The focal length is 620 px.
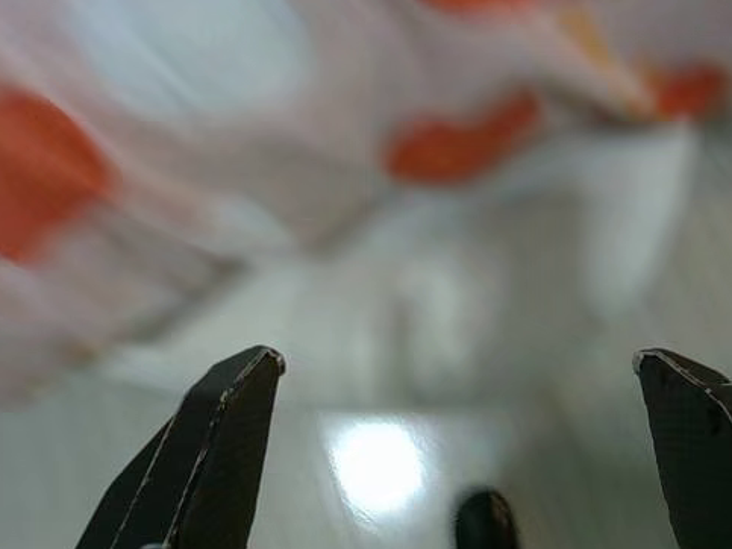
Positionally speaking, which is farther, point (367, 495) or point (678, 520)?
point (367, 495)

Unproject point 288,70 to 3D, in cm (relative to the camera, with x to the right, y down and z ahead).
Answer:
(-2.5, -6.6, 20.5)

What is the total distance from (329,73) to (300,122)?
0.071 feet

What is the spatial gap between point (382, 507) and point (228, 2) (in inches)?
19.81

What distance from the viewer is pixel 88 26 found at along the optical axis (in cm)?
19.1

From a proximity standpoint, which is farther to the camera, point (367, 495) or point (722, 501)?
point (367, 495)

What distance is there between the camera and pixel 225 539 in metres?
0.082

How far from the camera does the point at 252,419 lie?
9.6cm

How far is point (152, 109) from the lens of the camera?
0.210 meters

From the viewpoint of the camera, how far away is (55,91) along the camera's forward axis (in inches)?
7.98

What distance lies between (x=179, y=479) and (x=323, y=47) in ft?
0.526

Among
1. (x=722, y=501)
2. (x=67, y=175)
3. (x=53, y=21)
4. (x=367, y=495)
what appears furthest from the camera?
(x=367, y=495)

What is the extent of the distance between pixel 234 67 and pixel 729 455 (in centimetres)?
17.7

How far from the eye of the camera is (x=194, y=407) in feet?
0.280

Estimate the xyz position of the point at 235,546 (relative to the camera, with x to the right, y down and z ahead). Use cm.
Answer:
(-1.8, 3.8, 8.6)

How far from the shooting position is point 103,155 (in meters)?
0.223

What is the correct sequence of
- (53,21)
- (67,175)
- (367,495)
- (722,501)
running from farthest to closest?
(367,495) → (67,175) → (53,21) → (722,501)

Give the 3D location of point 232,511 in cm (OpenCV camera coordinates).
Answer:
(-1.8, 3.2, 8.5)

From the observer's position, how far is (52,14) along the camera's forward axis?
0.620ft

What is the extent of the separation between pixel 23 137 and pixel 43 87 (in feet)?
0.068

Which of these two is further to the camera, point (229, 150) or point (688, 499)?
point (229, 150)

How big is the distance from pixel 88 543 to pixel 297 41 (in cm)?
16.6

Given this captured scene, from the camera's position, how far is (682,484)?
0.301 ft
